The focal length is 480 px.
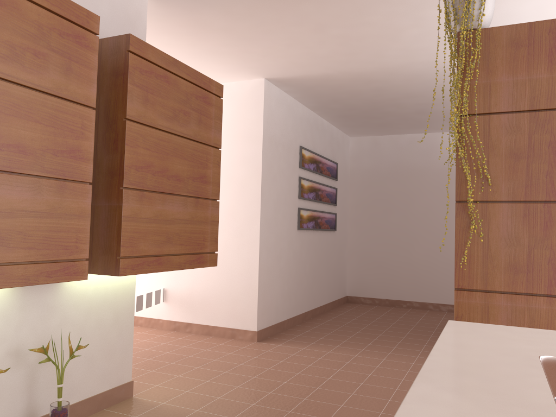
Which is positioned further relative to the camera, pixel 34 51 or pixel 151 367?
pixel 151 367

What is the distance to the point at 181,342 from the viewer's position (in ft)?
14.4

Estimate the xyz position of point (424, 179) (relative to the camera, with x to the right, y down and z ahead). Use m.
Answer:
(2.08, -0.41, 6.86)

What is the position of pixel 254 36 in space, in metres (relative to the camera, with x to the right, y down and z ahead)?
(-0.18, -1.29, 3.63)

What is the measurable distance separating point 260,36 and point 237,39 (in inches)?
7.6

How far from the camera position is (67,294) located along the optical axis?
98.7 inches

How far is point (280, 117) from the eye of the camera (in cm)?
496

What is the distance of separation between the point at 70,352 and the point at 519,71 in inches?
96.5

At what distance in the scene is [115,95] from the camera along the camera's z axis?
94.7 inches

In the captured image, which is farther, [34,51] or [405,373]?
[405,373]

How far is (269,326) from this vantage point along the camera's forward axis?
4.74 metres

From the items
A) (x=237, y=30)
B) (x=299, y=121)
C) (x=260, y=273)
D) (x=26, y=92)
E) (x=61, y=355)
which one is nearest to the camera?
(x=26, y=92)

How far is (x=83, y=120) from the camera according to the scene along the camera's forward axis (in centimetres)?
212

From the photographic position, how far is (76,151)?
2087 mm

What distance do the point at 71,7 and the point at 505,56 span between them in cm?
192

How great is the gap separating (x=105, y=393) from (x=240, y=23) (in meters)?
2.56

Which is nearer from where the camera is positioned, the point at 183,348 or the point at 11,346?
the point at 11,346

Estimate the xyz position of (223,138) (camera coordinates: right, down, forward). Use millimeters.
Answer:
(-534, -690, 4761)

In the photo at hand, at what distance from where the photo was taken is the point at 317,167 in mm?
5971

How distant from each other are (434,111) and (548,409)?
538cm

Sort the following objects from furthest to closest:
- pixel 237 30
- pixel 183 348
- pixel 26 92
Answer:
1. pixel 183 348
2. pixel 237 30
3. pixel 26 92

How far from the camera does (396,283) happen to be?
6.94 metres

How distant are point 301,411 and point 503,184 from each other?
1678mm
